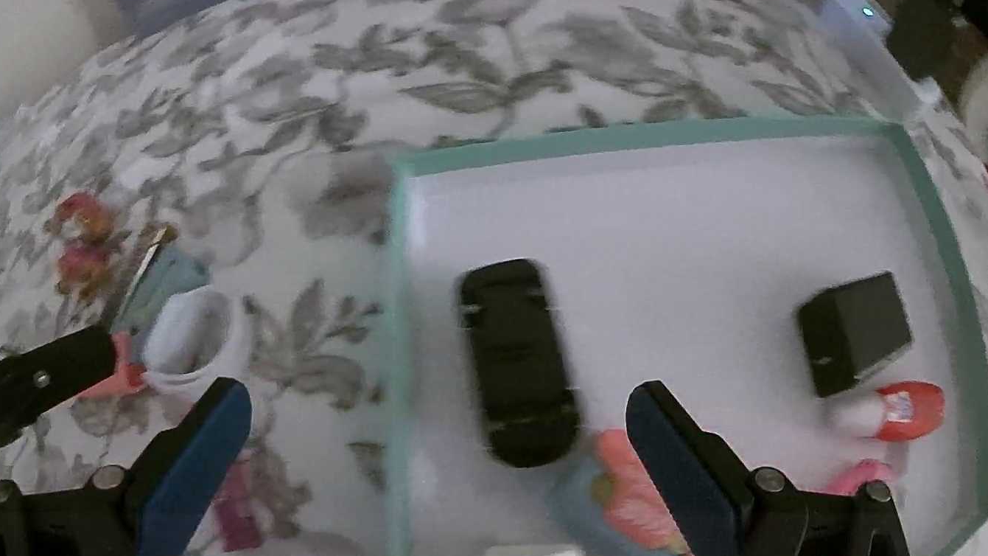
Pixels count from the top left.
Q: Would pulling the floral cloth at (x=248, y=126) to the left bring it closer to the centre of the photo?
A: no
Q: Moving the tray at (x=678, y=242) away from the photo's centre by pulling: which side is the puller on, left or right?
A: right
